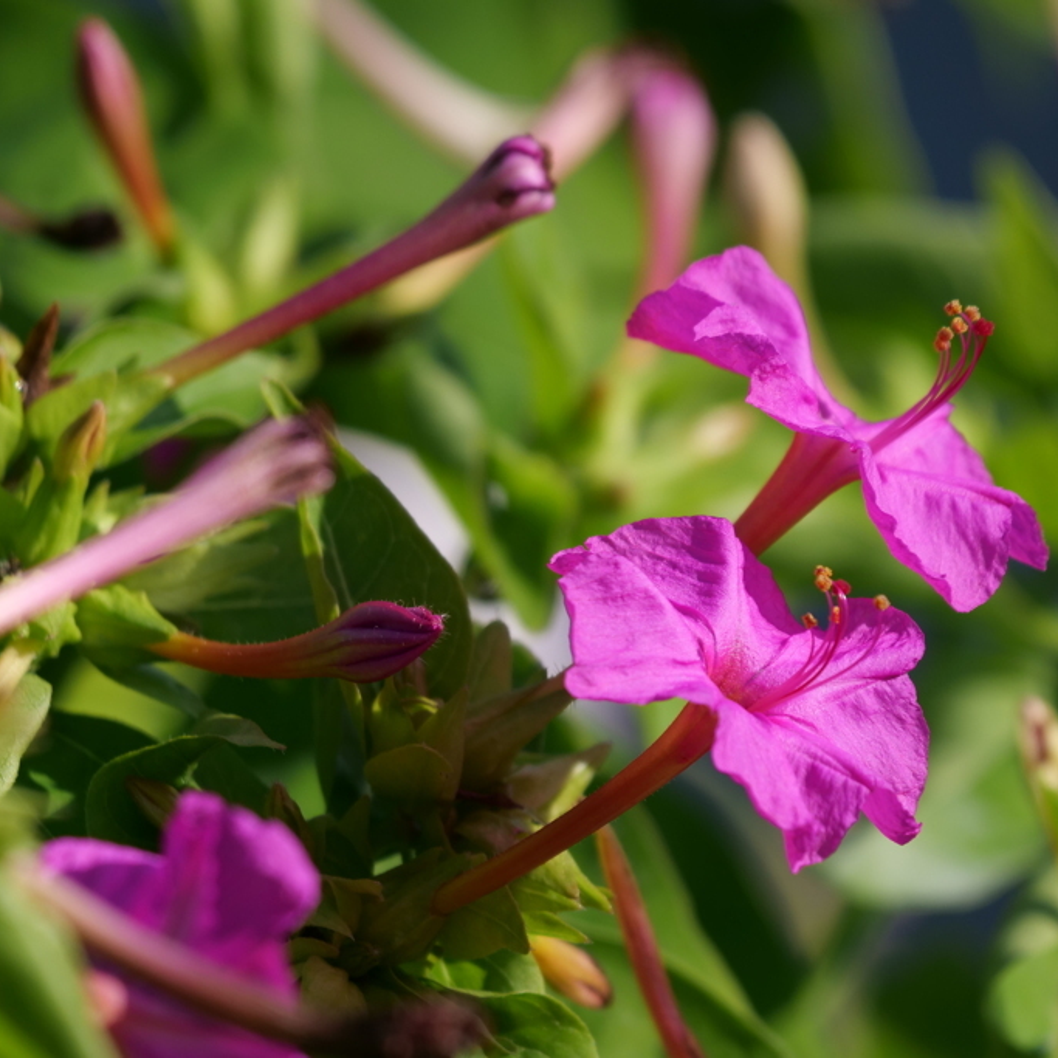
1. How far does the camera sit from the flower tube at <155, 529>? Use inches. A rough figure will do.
6 in
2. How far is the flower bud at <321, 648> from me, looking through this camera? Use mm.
158 mm
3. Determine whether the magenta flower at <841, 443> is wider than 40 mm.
No
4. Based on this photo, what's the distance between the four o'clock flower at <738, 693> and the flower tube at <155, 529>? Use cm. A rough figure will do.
4 cm
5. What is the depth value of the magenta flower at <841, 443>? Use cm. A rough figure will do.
18 cm
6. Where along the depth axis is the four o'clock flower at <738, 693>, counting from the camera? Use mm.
163 mm
